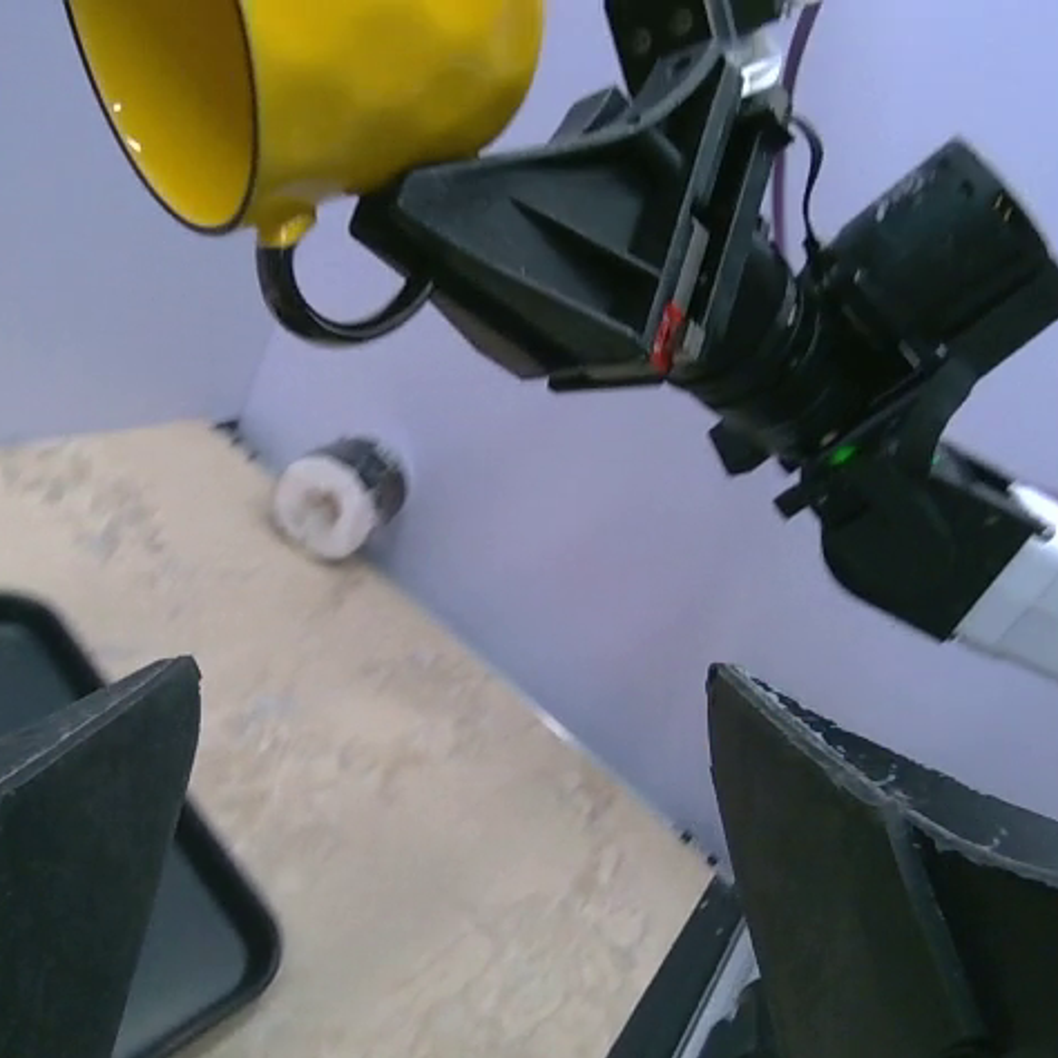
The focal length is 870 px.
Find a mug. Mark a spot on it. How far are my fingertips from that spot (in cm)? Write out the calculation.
Where the fingertips would meet: pixel (450, 687), depth: about 14.8 cm
Mug: pixel (326, 90), depth: about 17.5 cm
Ahead = object depth - fingertip depth = 17.5 - 14.8 = 2.7 cm
Right of the fingertips: about -2.7 cm
Down from the fingertips: about -11.6 cm
Distance = sqrt(ahead^2 + right^2 + down^2) = sqrt(2.7^2 + (-2.7)^2 + (-11.6)^2) = 12.2 cm
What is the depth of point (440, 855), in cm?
63.2
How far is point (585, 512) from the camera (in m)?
0.803
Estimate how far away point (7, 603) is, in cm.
61.5
